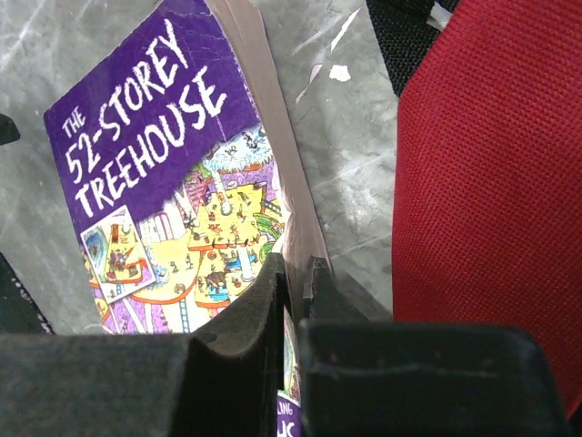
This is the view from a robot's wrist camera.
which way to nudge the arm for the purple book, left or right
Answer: left
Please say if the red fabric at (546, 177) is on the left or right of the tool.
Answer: right
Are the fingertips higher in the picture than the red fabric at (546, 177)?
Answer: no
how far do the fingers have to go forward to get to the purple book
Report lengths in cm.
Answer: 4.1
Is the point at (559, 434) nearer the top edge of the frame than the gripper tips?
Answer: no
